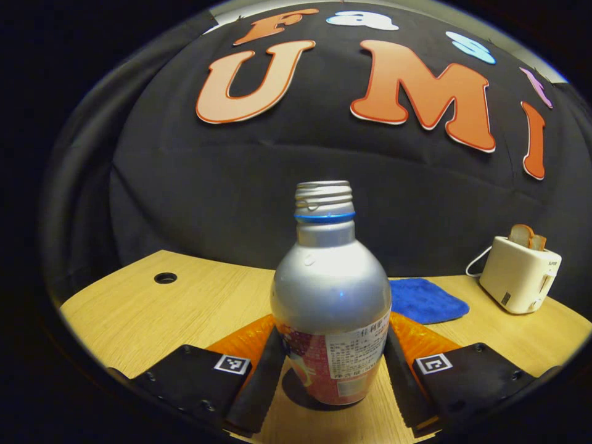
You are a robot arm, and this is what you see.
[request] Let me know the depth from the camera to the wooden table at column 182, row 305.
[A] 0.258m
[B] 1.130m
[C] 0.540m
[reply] A
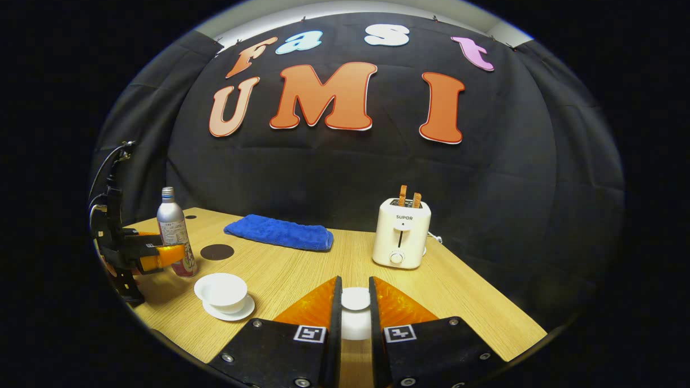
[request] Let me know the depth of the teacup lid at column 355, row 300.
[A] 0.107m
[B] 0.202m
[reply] A
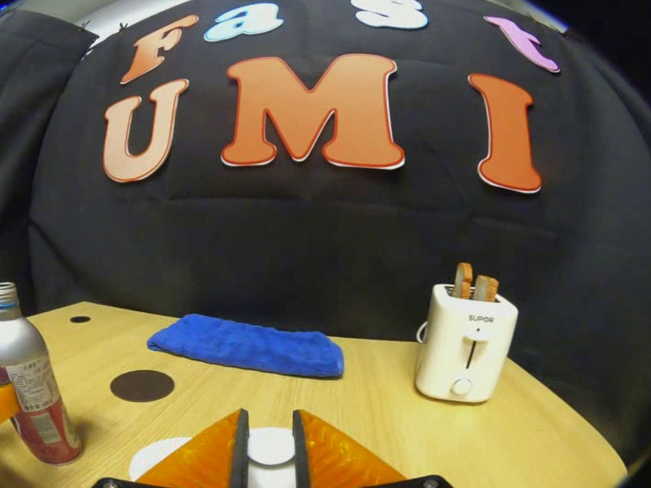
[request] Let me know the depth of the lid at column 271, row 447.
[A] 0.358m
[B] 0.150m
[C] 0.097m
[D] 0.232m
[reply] C
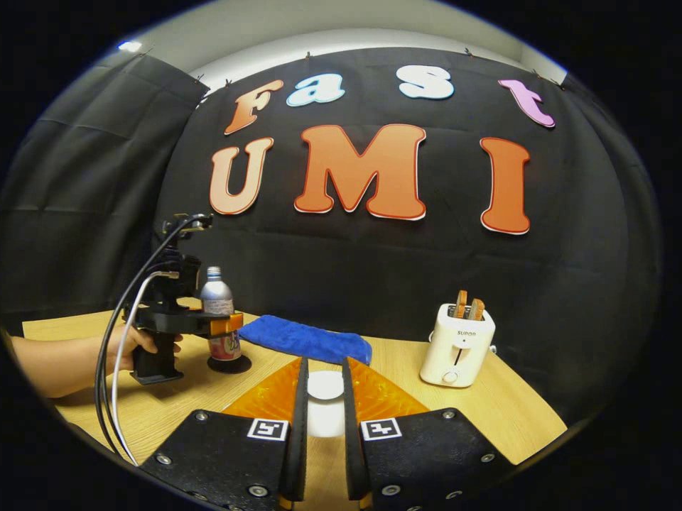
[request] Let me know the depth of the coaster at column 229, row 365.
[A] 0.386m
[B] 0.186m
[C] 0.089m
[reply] A
